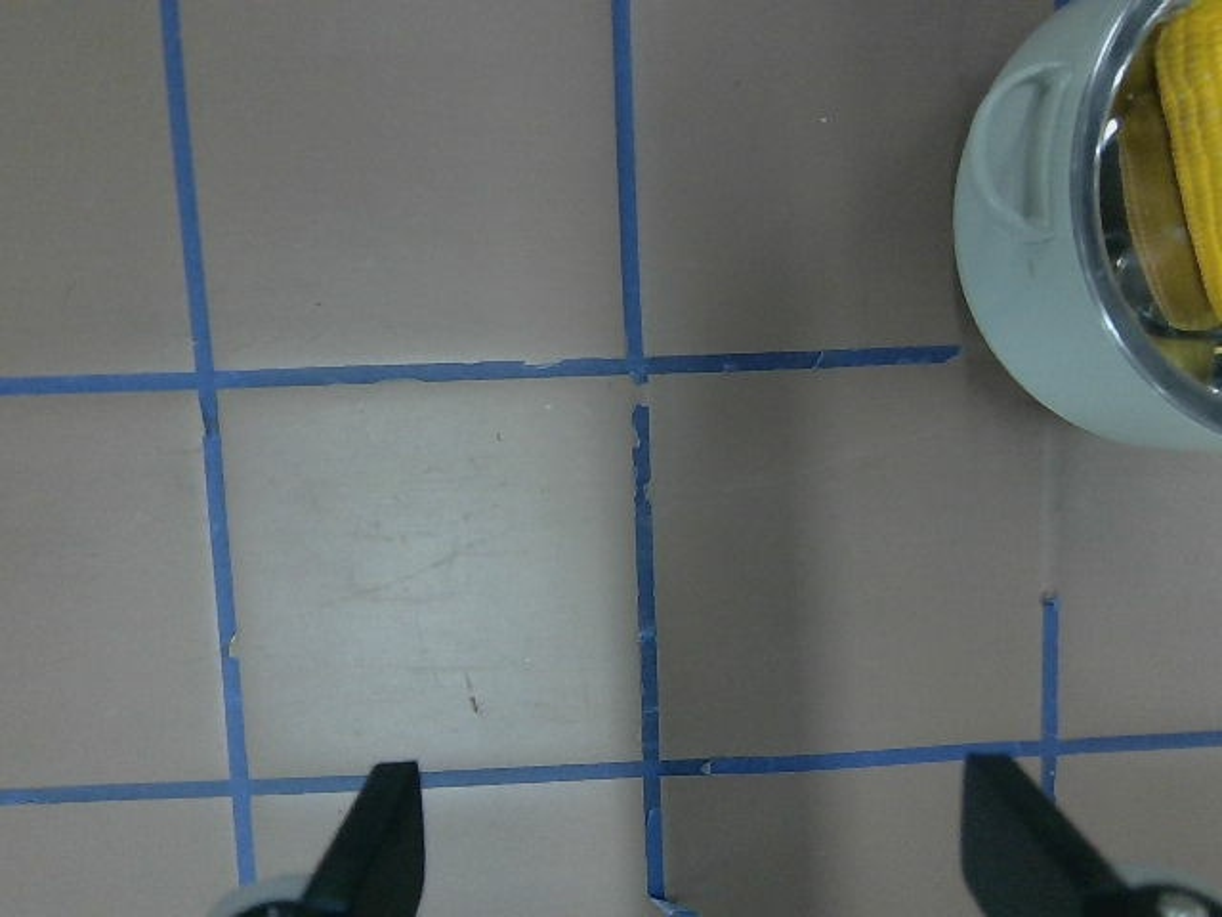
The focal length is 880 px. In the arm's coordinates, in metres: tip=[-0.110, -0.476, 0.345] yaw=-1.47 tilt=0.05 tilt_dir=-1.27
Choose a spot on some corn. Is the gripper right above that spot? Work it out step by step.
Corn: pixel (1190, 39)
Going straight down, the gripper lands at: (609, 504)
Gap right in the image ≈ 0.272 m
Gap up in the image ≈ 0.230 m
Image right, in the arm's axes = (cos(yaw), sin(yaw)) = (cos(-1.47), sin(-1.47)) = (0.101, -0.995)
Image up, in the arm's axes = (-sin(yaw), cos(yaw)) = (0.995, 0.101)
Move = gap right × image right + gap up × image up = 0.272 × (0.101, -0.995) + 0.230 × (0.995, 0.101) = (0.256, -0.247) m
Target = tip + move = (-0.110, -0.476) + (0.256, -0.247) = (0.146, -0.723) m
Distance to move = √(0.256² + (-0.247)²) = 0.356 m
Lined up (within 0.02 m)? 0.356 ≥ 0.02, so no
